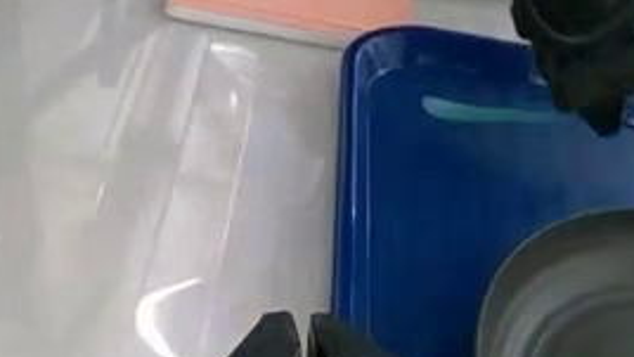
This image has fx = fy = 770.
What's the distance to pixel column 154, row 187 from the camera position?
42.1 cm
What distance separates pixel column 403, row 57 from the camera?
55.8 cm
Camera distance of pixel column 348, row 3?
60.1 cm
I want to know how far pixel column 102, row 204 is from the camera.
40.3 cm
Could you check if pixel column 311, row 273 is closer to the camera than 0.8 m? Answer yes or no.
Yes
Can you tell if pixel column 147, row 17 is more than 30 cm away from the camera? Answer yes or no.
Yes
